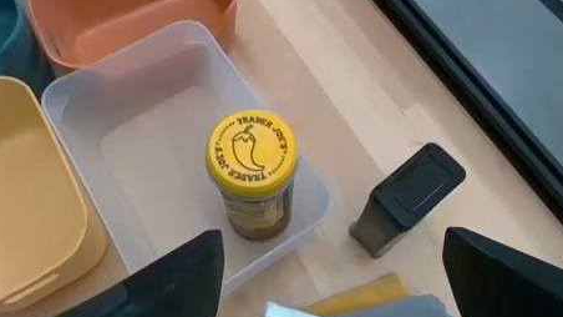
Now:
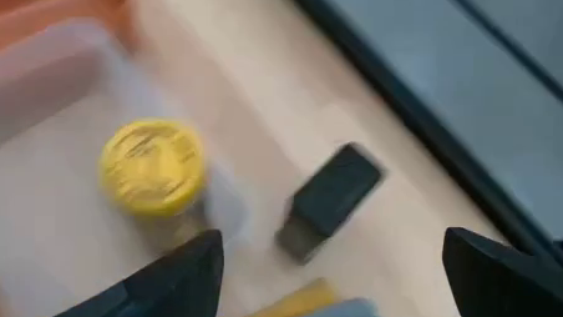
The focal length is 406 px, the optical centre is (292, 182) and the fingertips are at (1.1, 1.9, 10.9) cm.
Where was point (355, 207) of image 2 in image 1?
[433, 205]
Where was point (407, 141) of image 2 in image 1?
[485, 146]
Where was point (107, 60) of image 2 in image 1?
[210, 56]
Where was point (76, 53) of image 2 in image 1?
[185, 49]
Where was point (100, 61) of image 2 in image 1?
[203, 57]
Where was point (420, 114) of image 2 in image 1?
[503, 119]
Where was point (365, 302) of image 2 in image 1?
[434, 299]
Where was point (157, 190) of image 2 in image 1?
[253, 173]
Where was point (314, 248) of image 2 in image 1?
[389, 243]
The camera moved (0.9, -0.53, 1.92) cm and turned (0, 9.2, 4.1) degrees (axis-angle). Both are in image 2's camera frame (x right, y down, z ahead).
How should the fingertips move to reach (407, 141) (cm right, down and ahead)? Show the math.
Same point in image 1: (485, 146)
Lens distortion: small
With the camera's turn undone = (485, 146) rotated by (0, -9.2, -4.1) degrees = (407, 137)
Shift in y = 137 - 141 = -4 px, too small to triangulate
Depth by eye ≈ 35.0 cm
Right of the camera = (x - centre x) × depth / focal length = (407 - 292) × 35.0 / 406 = 9.9 cm
Down from the camera = (y - centre y) × depth / focal length = (141 - 182) × 35.0 / 406 = -3.5 cm
From the fingertips = (right, down, depth) - fingertips = (9.9, -3.5, 35.0) - (1.1, 1.9, 10.9) = (8.8, -5.4, 24.1) cm
Between the fingers? no
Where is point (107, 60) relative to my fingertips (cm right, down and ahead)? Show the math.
Same point in image 1: (210, 56)
Lens distortion: small
With the camera's turn undone = (210, 56) rotated by (0, -9.2, -4.1) degrees = (130, 59)
Shift in x = 130 - 107 = 23 px
Pixels from centre = 130 - 292 = -162 px
Depth = (focal length × move right - pixels from centre × move ahead) / shift = (406 × 0.9 - (-162) × 1.92) / 23 = (365.4 - (-311.04)) / 23 = 676.44 / 23 = 29.4 cm
Right of the camera = (x - centre x) × depth / focal length = (107 - 292) × 29.4 / 406 = -13.4 cm
Down from the camera = (y - centre y) × depth / focal length = (60 - 182) × 29.4 / 406 = -8.8 cm
From the fingertips = (right, down, depth) - fingertips = (-13.4, -8.8, 29.4) - (1.1, 1.9, 10.9) = (-14.5, -10.7, 18.5) cm
Between the fingers? no
